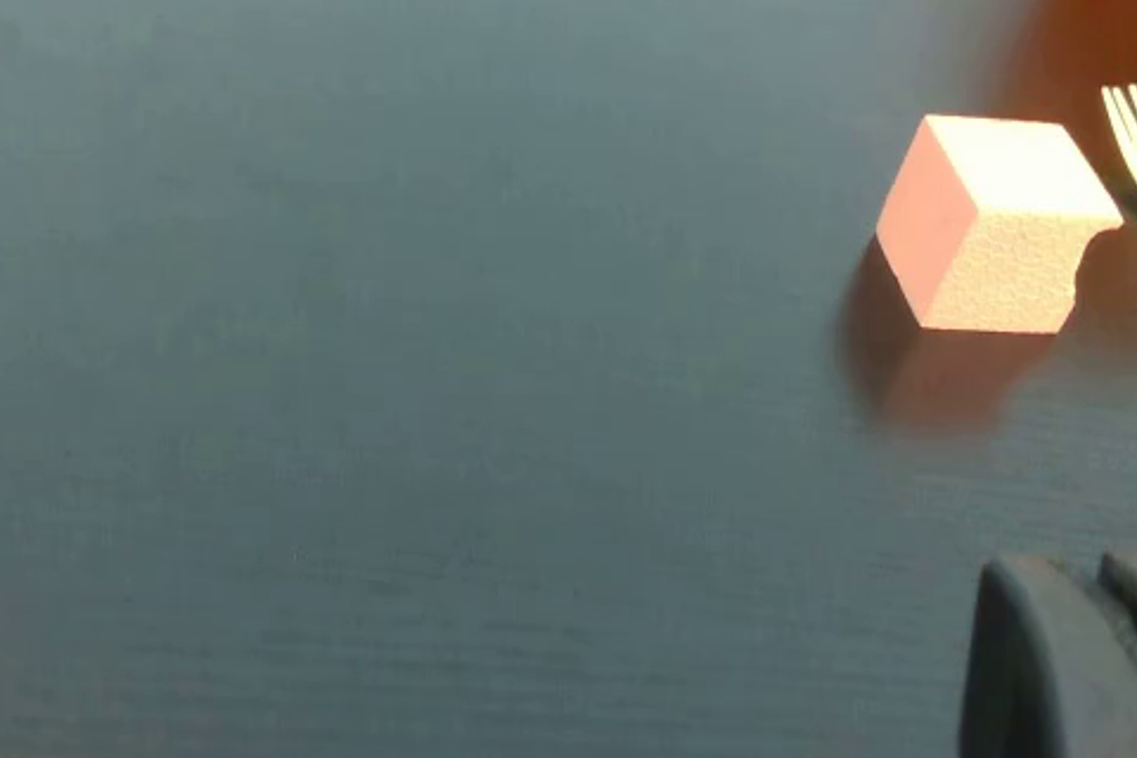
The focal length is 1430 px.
Should the orange cube at (996, 207) be slid right or left to be centred horizontally, assuming the camera doesn't move?
left
Is the orange cube at (996, 207) too wide to fit in a gripper that opens to 3 cm?
yes
